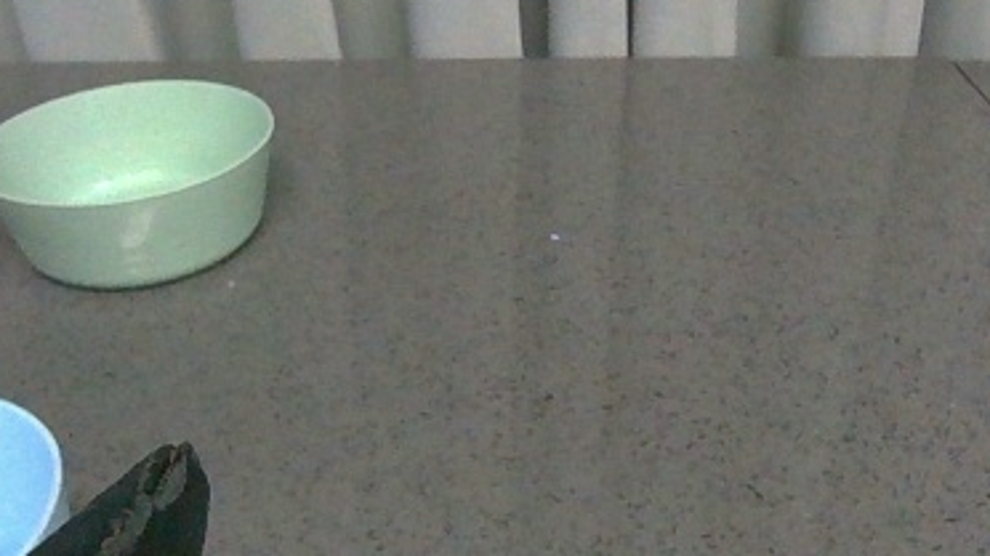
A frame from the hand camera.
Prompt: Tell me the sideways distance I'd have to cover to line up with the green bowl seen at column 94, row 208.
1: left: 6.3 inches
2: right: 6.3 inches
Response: 1

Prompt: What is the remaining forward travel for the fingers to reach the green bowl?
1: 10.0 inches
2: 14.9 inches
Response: 1

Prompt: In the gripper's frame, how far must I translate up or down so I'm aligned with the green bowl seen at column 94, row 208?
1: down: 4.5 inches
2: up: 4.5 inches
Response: 1

